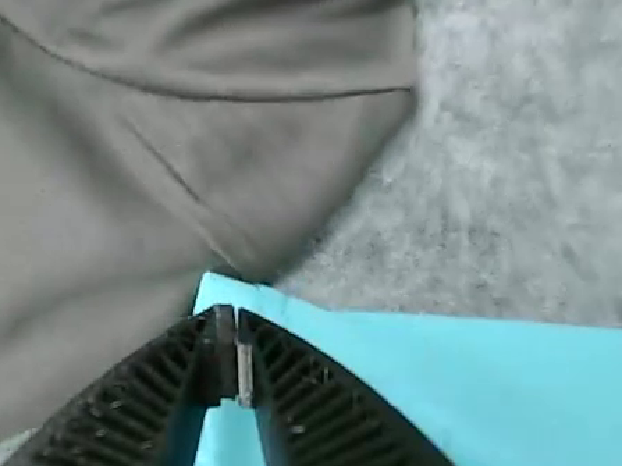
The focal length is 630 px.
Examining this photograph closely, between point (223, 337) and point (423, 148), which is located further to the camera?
point (423, 148)

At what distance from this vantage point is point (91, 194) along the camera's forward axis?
152mm

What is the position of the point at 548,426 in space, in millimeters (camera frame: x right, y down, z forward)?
(61, 50, 170)

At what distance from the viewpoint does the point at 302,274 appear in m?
0.162

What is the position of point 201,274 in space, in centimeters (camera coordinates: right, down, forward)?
(-2.8, 1.1, 15.8)

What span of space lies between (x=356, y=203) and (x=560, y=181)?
5.1 centimetres

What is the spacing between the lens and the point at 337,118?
156mm

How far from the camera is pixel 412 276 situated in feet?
0.535

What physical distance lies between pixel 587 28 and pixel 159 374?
0.132 meters

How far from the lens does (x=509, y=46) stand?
15.8 centimetres

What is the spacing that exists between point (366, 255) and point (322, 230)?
0.042 ft

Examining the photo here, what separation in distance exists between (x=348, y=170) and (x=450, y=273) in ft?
0.121

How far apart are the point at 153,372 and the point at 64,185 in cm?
6.6

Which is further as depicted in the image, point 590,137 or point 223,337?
point 590,137

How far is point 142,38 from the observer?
0.149 meters

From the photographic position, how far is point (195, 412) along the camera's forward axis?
10.9cm

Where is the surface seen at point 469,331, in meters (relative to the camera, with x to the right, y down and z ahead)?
(0.040, 0.025, 0.165)

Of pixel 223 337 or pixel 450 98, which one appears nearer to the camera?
pixel 223 337

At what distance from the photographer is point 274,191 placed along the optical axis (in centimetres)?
15.7

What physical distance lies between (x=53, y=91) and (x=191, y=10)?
0.039 m

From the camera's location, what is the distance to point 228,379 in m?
0.118
